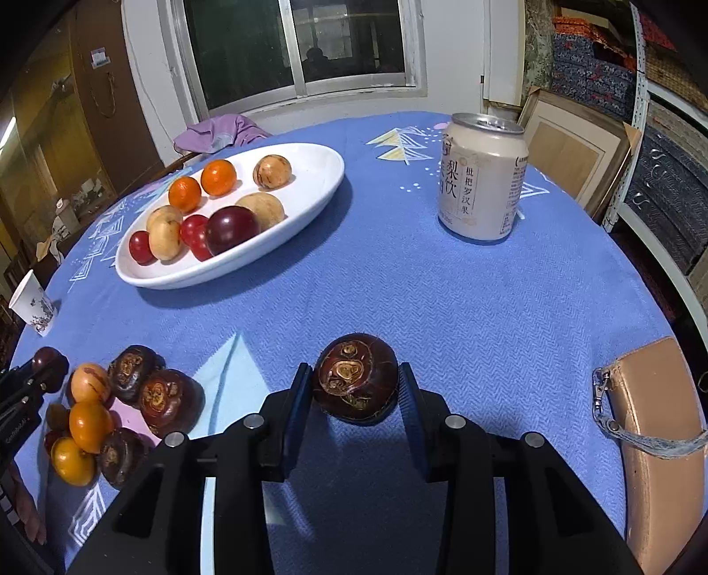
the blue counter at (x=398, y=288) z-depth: 0.173 metres.
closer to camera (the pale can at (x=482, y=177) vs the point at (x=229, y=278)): The pale can at (x=482, y=177).
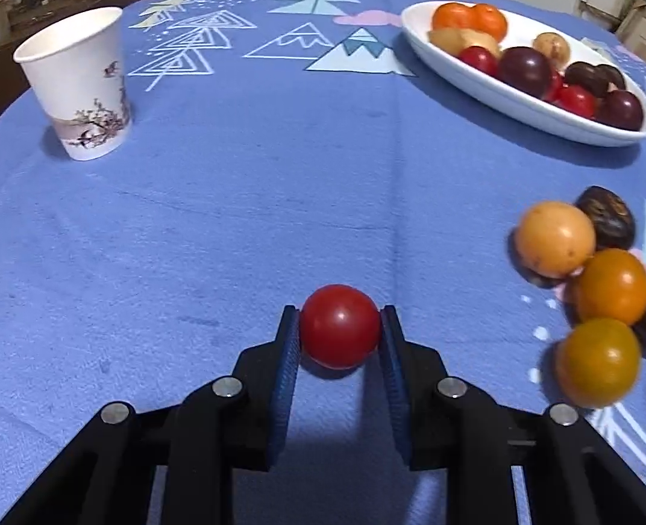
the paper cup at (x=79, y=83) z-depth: 0.157 metres.
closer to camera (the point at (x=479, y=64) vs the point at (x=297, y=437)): The point at (x=297, y=437).
